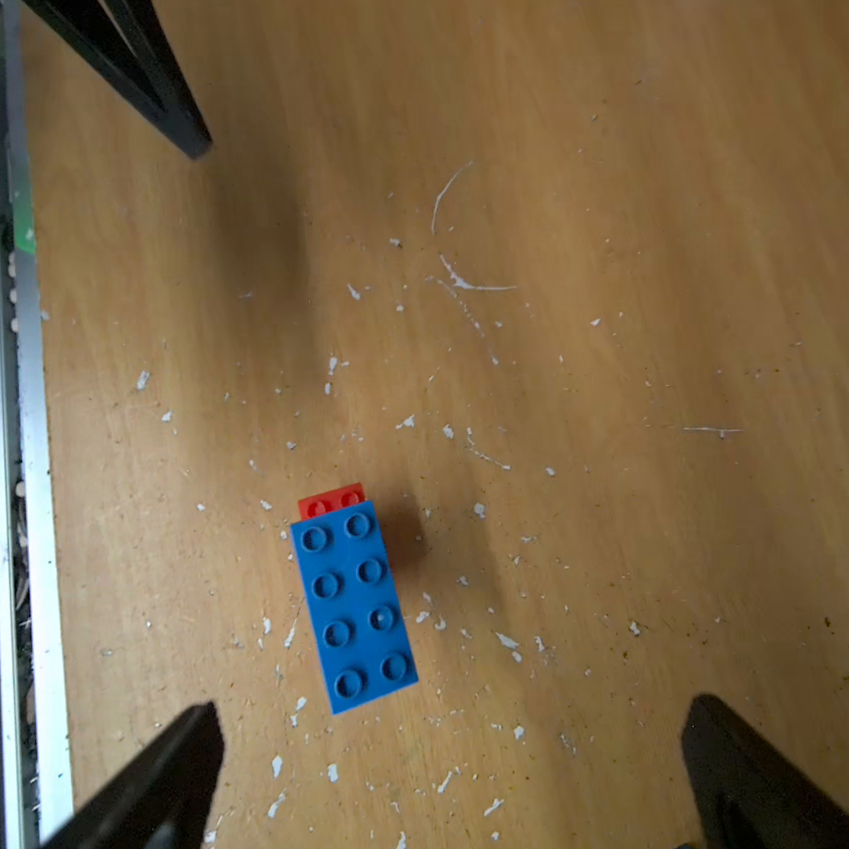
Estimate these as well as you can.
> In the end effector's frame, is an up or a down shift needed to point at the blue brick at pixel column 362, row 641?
down
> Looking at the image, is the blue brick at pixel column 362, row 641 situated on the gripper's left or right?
left
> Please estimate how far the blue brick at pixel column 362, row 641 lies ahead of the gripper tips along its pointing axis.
roughly 2.7 in
